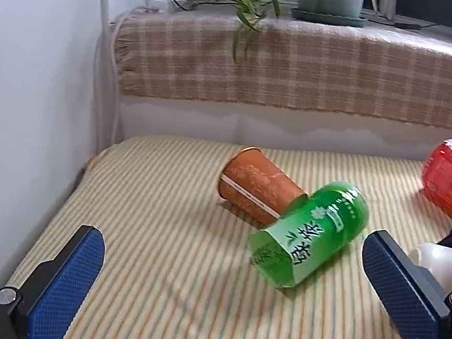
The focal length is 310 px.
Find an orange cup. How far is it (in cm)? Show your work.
Pixel: (260, 185)
Endpoints: (236, 209), (276, 166)
Apparent size = sqrt((276 - 236)**2 + (209 - 166)**2) = 59 px
True size ~ 6.4 cm
Depth = focal length * true size / apparent size = 310 * 6.4 / 59 = 33.6 cm
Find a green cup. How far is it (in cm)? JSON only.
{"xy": [311, 235], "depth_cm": 25.0}
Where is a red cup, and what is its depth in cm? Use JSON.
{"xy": [448, 185], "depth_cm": 32.7}
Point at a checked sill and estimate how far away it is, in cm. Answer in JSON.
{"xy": [331, 70], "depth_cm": 44.8}
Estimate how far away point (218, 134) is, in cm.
53.5
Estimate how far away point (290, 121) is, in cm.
50.2
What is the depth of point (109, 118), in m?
0.527
